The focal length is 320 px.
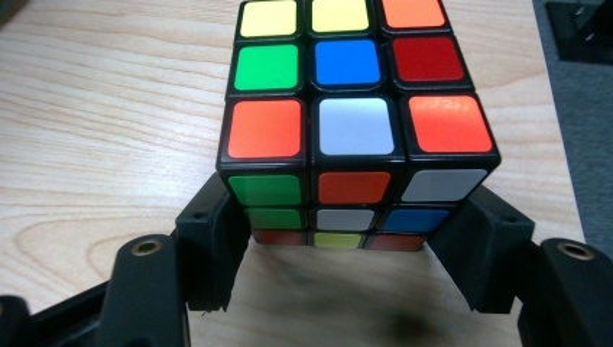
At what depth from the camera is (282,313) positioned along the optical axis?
10.0cm

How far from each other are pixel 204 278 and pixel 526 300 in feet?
0.218

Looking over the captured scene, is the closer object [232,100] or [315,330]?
[232,100]

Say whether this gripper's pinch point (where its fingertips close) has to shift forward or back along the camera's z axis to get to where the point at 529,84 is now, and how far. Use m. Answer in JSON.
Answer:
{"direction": "forward", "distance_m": 0.031}

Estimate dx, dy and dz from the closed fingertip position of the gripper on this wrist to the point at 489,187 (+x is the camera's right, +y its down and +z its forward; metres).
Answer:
(0.061, -0.001, 0.007)

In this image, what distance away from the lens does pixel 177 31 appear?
172 millimetres

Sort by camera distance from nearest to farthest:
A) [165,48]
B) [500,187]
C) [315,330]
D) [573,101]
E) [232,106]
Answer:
[232,106], [315,330], [500,187], [165,48], [573,101]

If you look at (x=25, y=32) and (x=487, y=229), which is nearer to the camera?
(x=487, y=229)

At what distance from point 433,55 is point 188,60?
133 millimetres

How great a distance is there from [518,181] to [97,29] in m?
0.223

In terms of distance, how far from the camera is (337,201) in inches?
2.63

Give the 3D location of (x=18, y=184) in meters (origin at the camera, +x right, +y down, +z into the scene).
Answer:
(-0.117, 0.005, 0.127)

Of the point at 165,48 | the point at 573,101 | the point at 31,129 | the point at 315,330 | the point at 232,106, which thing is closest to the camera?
the point at 232,106

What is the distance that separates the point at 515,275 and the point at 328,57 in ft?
0.198

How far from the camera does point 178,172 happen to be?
127 millimetres

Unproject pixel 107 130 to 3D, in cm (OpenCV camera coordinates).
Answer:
(-8.8, -1.9, 13.9)

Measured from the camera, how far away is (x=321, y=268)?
106 mm

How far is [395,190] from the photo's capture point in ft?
0.204

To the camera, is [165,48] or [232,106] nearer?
[232,106]

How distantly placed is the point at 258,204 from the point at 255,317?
5.0 centimetres

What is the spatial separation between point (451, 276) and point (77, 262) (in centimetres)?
12.2

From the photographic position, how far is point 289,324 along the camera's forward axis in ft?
0.322

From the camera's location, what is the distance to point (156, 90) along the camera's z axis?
15.0cm

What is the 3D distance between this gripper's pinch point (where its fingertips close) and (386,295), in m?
0.039

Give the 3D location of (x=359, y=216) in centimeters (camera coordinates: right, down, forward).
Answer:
(1.2, 1.0, 7.4)

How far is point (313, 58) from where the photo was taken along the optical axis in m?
0.065

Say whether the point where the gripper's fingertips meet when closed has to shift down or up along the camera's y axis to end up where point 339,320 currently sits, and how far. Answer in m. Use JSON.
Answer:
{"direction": "down", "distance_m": 0.040}
